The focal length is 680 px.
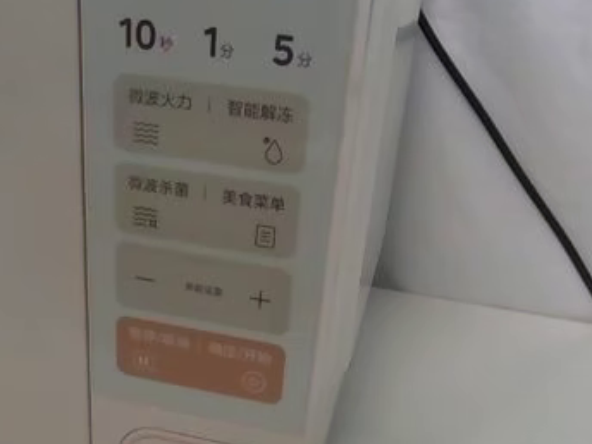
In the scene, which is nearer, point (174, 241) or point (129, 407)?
point (174, 241)

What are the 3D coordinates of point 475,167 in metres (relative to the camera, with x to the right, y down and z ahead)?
(0.124, -0.037, 0.474)

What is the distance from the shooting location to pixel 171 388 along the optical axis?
0.227m

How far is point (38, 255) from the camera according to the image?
22.2cm

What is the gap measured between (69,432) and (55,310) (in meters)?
0.050

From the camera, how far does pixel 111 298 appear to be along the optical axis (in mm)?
221

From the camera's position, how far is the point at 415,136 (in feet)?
1.568

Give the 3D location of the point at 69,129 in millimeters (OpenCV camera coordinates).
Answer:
(-68, -27, 206)

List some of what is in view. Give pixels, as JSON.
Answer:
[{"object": "black power cable", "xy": [515, 169]}]

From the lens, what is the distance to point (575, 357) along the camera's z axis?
429 mm

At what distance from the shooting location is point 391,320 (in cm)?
45.8

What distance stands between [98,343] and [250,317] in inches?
2.20

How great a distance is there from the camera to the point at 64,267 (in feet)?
0.726

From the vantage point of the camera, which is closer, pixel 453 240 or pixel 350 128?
pixel 350 128

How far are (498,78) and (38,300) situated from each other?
0.332 metres

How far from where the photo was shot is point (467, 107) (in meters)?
0.463

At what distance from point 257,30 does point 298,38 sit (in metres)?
0.011
